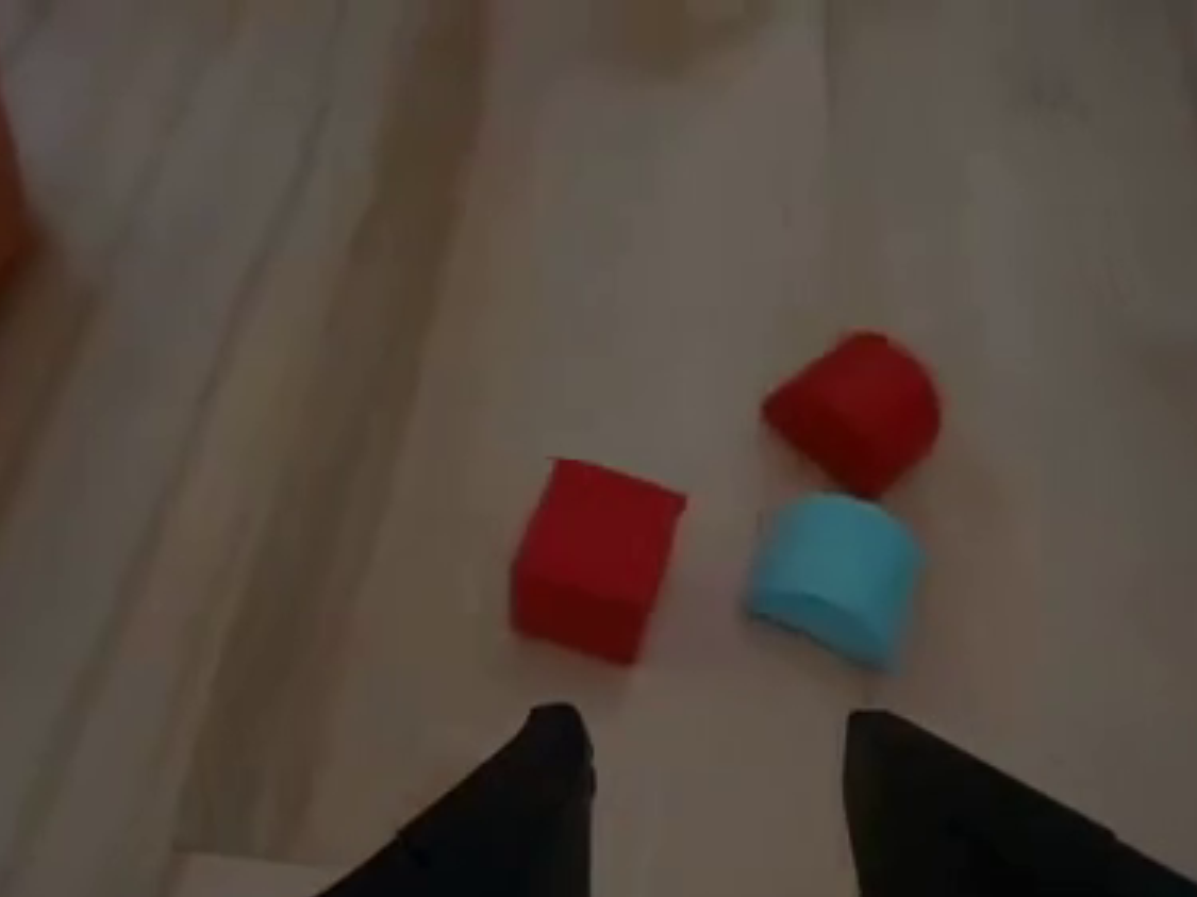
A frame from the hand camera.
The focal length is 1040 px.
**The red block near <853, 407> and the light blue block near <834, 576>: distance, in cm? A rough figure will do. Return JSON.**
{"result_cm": 5}

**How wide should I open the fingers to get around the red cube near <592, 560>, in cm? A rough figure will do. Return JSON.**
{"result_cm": 3}

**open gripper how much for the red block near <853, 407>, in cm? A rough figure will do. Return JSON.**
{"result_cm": 4}

